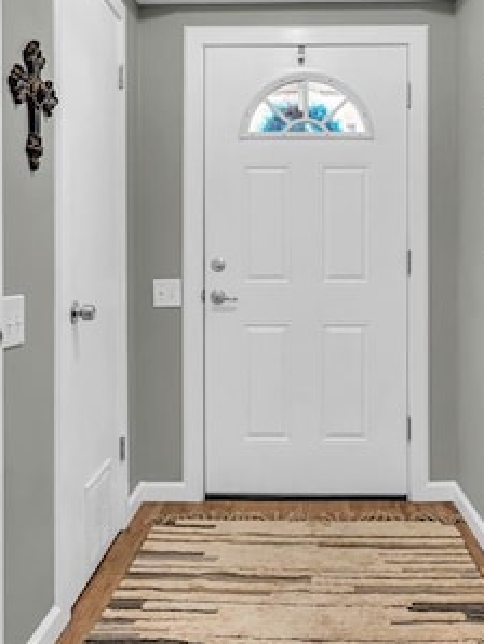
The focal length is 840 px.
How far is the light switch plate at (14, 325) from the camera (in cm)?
202.3
